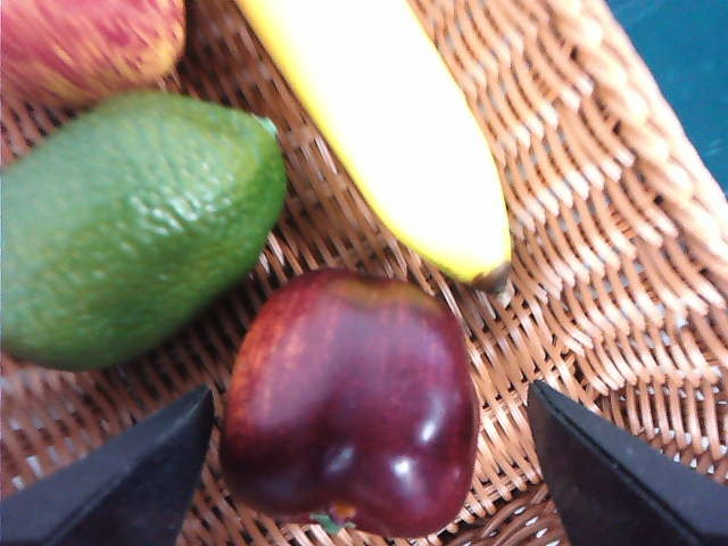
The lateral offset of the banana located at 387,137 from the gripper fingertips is 0.003 metres right.
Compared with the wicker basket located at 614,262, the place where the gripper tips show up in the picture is lower.
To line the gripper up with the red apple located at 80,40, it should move 0.068 metres left and 0.080 metres up.
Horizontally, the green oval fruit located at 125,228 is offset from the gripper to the left.
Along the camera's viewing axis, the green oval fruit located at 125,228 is 0.113 metres out.
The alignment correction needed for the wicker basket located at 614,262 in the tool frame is 0.065 metres right and 0.024 metres up.
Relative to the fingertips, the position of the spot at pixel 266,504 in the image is lower.
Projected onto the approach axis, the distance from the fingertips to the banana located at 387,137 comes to 0.031 metres.
